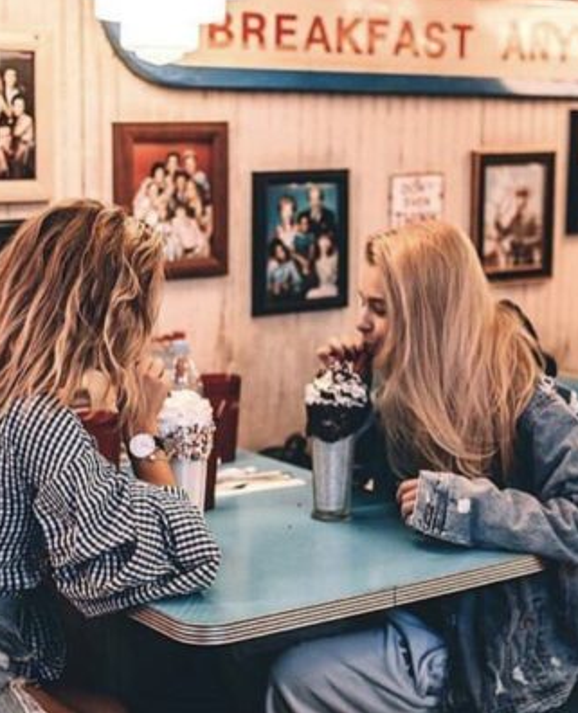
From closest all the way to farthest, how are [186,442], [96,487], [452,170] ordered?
[96,487], [186,442], [452,170]

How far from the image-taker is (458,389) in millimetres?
2536

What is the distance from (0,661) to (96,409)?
1.73ft

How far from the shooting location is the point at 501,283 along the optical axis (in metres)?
3.97

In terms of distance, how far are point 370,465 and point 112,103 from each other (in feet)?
3.51

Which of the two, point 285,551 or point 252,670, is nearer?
point 285,551

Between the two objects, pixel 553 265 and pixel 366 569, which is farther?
pixel 553 265

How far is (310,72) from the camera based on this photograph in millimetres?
3439

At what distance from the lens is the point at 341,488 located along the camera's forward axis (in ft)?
8.39

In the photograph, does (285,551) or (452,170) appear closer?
(285,551)

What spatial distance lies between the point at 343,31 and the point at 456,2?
1.32 ft

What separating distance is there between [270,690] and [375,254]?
870 mm

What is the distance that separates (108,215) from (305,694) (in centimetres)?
95

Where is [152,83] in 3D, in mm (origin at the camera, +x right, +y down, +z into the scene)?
(-328, -654, 3197)

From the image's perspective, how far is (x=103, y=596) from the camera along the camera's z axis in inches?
82.5

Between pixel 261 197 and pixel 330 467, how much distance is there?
1079mm

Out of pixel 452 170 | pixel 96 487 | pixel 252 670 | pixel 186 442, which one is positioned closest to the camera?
pixel 96 487

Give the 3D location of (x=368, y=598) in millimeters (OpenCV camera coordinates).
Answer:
(128, 392, 2171)

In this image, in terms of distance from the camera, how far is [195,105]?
3.28m

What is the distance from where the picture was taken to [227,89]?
3314 millimetres

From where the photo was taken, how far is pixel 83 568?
2.09 meters

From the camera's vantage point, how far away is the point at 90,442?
7.02 ft

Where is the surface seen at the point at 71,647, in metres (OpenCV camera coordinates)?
(-0.45, 0.60, 2.74)
